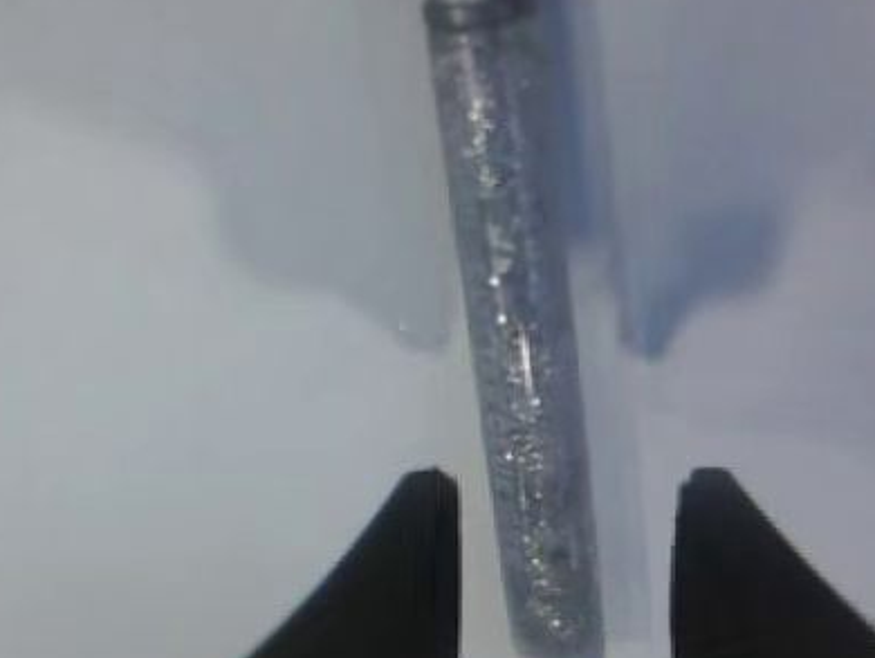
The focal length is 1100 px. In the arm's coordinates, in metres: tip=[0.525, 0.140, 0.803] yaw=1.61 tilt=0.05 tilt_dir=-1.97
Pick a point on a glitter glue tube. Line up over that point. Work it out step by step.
Glitter glue tube: pixel (510, 337)
Going straight down, the gripper lands at: (572, 423)
Error right in the image ≈ -0.009 m
Error up in the image ≈ 0.012 m
Image right, in the arm's axes = (cos(yaw), sin(yaw)) = (cos(1.61), sin(1.61)) = (-0.039, 0.999)
Image up, in the arm's axes = (-sin(yaw), cos(yaw)) = (-0.999, -0.039)
Move = error right × image right + error up × image up = -0.009 × (-0.039, 0.999) + 0.012 × (-0.999, -0.039) = (-0.012, -0.009) m
Goal = tip + move = (0.525, 0.140) + (-0.012, -0.009) = (0.513, 0.131) m
Length of the move = √((-0.012)² + (-0.009)²) = 0.015 m
Lined up already (within 0.02 m)? 0.015 < 0.02, so yes
